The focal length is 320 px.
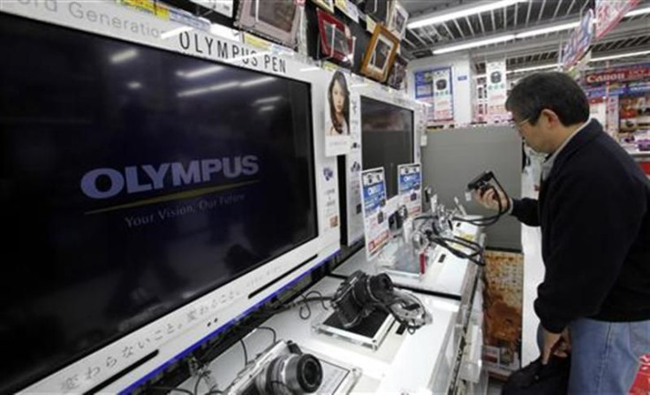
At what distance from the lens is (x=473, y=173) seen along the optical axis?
2686 mm

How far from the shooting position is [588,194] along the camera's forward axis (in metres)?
1.09

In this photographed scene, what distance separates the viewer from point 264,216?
41.4 inches

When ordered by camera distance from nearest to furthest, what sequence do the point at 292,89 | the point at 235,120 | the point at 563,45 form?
the point at 235,120
the point at 292,89
the point at 563,45

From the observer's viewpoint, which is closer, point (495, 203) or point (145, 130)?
point (145, 130)

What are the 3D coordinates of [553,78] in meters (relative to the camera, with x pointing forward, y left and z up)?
(1.24, -0.87, 0.45)

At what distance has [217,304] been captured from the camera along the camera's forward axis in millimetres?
893

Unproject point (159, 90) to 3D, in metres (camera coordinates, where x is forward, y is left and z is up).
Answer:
(0.73, 0.37, 0.24)

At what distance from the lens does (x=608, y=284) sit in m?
1.12

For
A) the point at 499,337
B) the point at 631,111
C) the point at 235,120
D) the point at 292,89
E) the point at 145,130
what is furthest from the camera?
the point at 631,111

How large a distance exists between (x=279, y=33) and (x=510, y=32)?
5869 mm

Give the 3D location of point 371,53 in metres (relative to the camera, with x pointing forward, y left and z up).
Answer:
(2.04, -0.29, 0.91)

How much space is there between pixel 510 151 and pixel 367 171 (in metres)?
1.60

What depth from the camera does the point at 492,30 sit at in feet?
18.7

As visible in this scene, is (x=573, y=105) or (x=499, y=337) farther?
(x=499, y=337)

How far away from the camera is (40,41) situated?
0.55 meters

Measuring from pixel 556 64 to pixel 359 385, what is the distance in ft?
38.5

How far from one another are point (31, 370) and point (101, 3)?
67 cm

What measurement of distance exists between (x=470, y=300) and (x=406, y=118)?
1.37 metres

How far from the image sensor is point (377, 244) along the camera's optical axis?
149 cm

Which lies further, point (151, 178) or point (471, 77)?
point (471, 77)

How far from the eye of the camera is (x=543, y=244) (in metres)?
1.38

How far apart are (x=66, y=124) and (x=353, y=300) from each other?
94 cm
